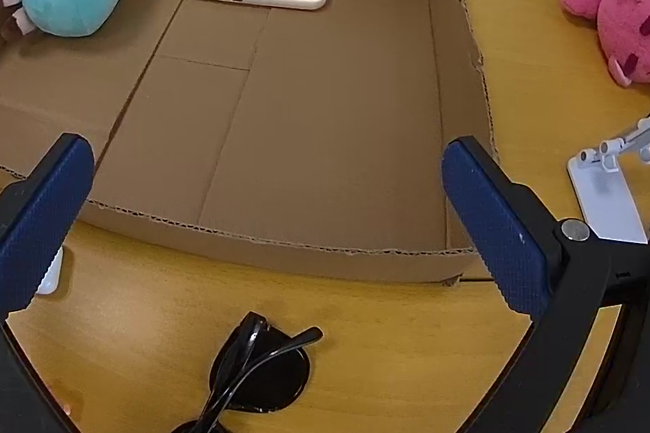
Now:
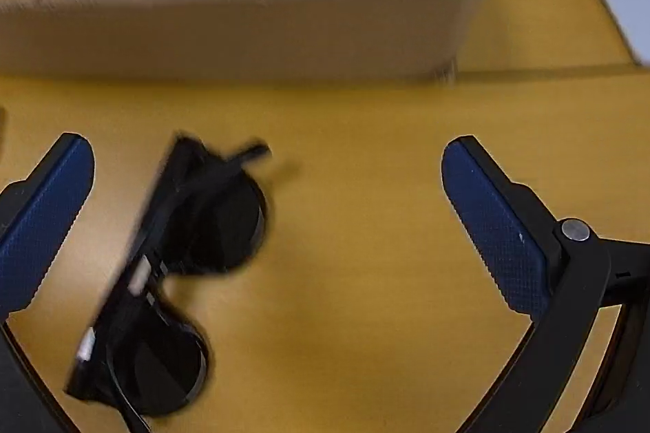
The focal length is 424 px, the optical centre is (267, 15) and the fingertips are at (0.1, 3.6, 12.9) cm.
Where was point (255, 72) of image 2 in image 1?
[313, 273]
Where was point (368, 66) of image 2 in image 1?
[399, 279]
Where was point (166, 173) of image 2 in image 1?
[233, 336]
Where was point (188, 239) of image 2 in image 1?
[247, 388]
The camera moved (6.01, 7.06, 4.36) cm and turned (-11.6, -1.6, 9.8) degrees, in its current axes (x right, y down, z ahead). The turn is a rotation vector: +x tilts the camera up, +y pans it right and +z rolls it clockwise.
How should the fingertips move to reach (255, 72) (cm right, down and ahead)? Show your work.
Same point in image 1: (313, 273)
Lens distortion: too large to triangulate
Depth by eye ~ 19.5 cm
Right of the camera = (x - centre x) * depth / focal length = (255 - 267) * 19.5 / 424 = -0.6 cm
Down from the camera = (y - centre y) * depth / focal length = (72 - 15) * 19.5 / 424 = 2.6 cm
From the fingertips = (right, down, depth) - fingertips = (-0.6, 2.6, 19.5) - (0.1, 3.6, 12.9) = (-0.7, -1.0, 6.6) cm
Between the fingers? no
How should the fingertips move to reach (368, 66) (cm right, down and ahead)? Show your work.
Same point in image 1: (399, 279)
Lens distortion: too large to triangulate
Depth by eye ~ 18.5 cm
Right of the camera = (x - centre x) * depth / focal length = (368 - 267) * 18.5 / 424 = 4.4 cm
Down from the camera = (y - centre y) * depth / focal length = (66 - 15) * 18.5 / 424 = 2.2 cm
From the fingertips = (right, down, depth) - fingertips = (4.4, 2.2, 18.5) - (0.1, 3.6, 12.9) = (4.3, -1.4, 5.6) cm
Between the fingers? no
